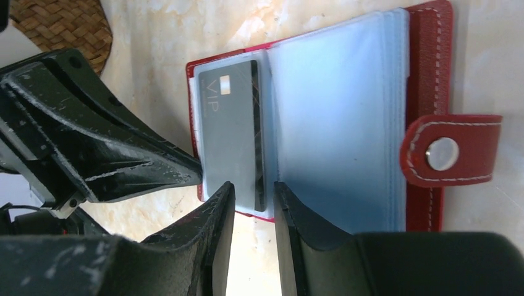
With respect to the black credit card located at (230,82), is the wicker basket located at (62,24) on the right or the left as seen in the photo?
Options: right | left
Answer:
left
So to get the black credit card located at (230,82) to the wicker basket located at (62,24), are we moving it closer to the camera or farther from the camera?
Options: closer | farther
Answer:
farther
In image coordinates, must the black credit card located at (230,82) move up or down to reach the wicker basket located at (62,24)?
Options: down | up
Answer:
up
